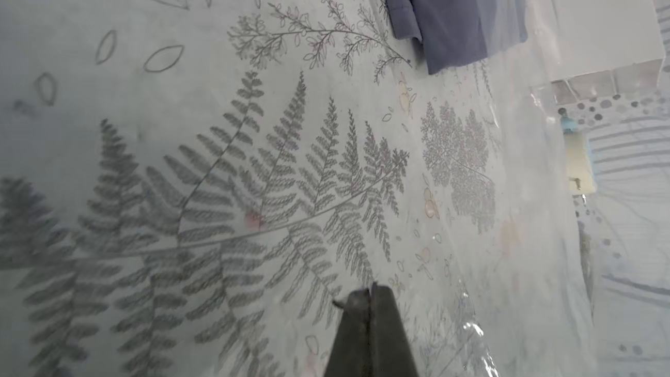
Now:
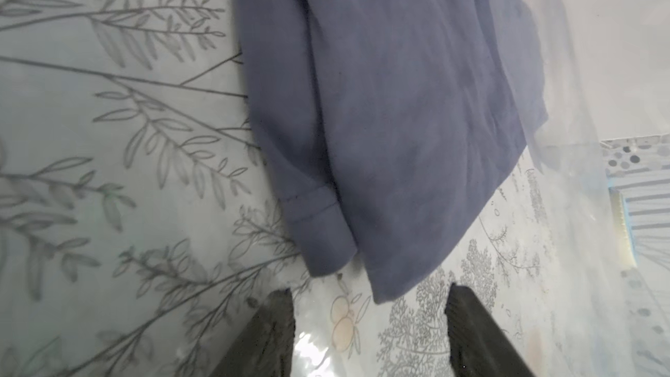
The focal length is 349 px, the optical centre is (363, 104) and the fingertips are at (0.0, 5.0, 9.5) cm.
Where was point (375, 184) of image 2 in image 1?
[433, 2]
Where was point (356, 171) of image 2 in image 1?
out of view
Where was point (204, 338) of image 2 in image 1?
[350, 54]
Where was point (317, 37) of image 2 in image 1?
out of view
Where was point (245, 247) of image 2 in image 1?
[362, 24]
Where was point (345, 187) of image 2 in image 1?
[417, 2]
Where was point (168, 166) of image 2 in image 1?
out of view
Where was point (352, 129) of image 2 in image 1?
out of view
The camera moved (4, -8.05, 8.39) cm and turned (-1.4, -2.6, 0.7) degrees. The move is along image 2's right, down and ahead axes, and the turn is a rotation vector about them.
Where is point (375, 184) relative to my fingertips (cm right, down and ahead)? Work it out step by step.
Match in image 1: (433, 2)
Lens distortion: small, but non-square pixels can throw off triangulation
Estimated depth: about 11.7 cm
Right of the camera: about 0.4 cm
Down from the camera: about 2.5 cm
Offset = (right, down, depth) - fingertips = (0.4, 2.5, 11.7) - (0.0, 5.0, 9.5) = (0.4, -2.5, 2.2) cm
Between the fingers? no
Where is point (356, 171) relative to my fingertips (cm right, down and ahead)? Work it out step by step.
Match in image 1: out of view, so can't triangulate
Estimated depth: about 11.2 cm
Right of the camera: about -0.2 cm
Down from the camera: about 2.0 cm
Offset = (right, down, depth) - fingertips = (-0.2, 2.0, 11.2) - (0.0, 5.0, 9.5) = (-0.2, -3.0, 1.7) cm
Between the fingers? no
